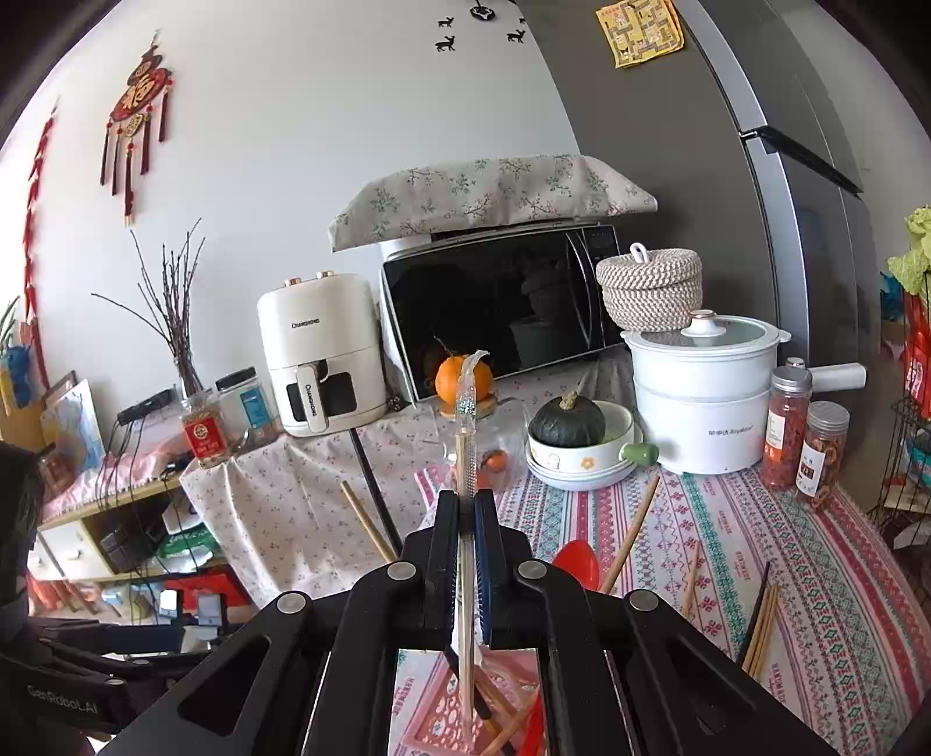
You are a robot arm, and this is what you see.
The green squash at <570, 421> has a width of 10 centimetres.
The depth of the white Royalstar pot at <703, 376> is 34 centimetres.
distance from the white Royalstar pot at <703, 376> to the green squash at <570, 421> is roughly 18 centimetres
